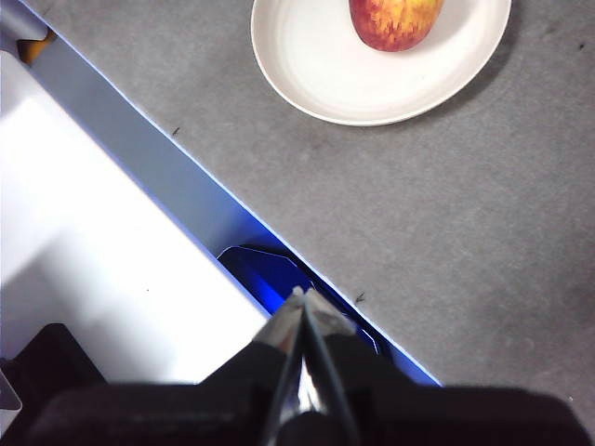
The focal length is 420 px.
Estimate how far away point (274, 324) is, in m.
0.105
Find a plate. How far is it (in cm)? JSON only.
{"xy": [312, 58], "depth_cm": 35.8}
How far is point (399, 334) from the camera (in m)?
0.300
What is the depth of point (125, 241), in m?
0.368
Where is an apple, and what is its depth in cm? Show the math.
Pixel: (389, 25)
Opposite edges: (354, 26), (431, 26)
Size in the image = 431 - 354 = 77 px
Actual size ~ 5.6 cm
Distance from the camera = focal length * actual size / size in the image = 420 * 5.6 / 77 = 30.5 cm
